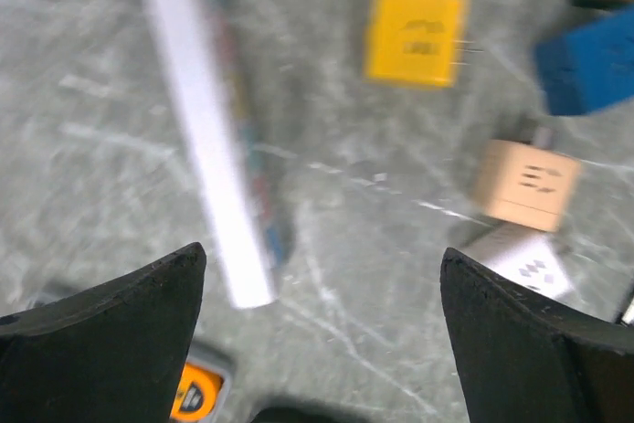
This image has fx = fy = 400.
Prompt: After a horizontal flip of the picture, would the blue cube socket sit further to the left or right than the yellow cube at (416, 28)?
A. left
B. right
Response: A.

Prompt: If you stuck a marker halfway between the yellow cube at (416, 28) and the white power strip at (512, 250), which side of the marker would the white power strip be on, right or left?
A. right
B. left
Response: A.

Prompt: If the camera pans steadily, which direction, right or left, keeps the white power strip in view the longest?
A. left
B. right
Response: B.

Prompt: Cropping away the upper part of the picture bit by bit, which of the blue cube socket or the beige cube at (526, 181) is the last to remain?
A. the beige cube
B. the blue cube socket
Response: A.

